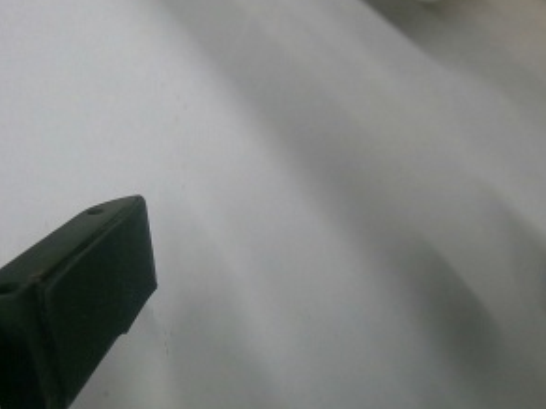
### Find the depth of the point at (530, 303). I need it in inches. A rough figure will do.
Somewhere near 4 inches.

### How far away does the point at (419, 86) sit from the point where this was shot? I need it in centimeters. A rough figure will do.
It's roughly 14 centimeters from the lens.

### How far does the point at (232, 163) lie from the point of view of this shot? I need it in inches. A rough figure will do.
The camera is 5 inches from the point at (232, 163).

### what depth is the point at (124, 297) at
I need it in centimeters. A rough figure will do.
About 8 centimeters from the camera.

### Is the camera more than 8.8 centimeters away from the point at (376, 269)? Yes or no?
yes

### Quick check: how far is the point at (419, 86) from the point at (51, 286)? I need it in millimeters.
I get 129 millimeters.

